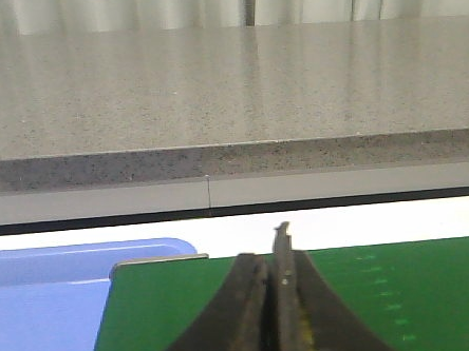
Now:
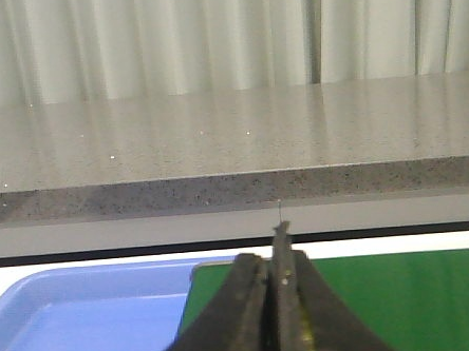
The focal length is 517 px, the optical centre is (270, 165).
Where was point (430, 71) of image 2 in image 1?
[366, 16]
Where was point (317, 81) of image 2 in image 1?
[251, 23]
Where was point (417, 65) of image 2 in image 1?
[354, 10]
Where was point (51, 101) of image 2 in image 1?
out of view
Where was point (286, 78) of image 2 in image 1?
[219, 18]
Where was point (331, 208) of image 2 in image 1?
[259, 182]
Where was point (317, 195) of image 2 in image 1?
[246, 171]
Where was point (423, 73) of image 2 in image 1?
[358, 19]
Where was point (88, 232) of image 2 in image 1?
out of view
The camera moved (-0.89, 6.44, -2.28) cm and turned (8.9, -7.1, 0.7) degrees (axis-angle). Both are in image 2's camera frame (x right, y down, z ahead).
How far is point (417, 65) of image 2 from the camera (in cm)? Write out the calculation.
Same point in image 1: (354, 10)
Lens distortion: small
Corrected for the turn = (354, 10) rotated by (-8.9, 7.1, -0.7) degrees = (416, 90)
Parallax in y = 90 - 65 = 25 px
Pixels from centre = 90 - 165 = -75 px
Depth = (focal length × move down - pixels from centre × move ahead) / parallax = (517 × 6.44 - (-75) × (-2.28)) / 25 = (3329.48 - 171) / 25 = 3158.48 / 25 = 126.3 cm
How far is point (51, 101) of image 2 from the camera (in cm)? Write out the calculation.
Same point in image 1: out of view, so can't triangulate
Estimated depth ≈ 125.0 cm
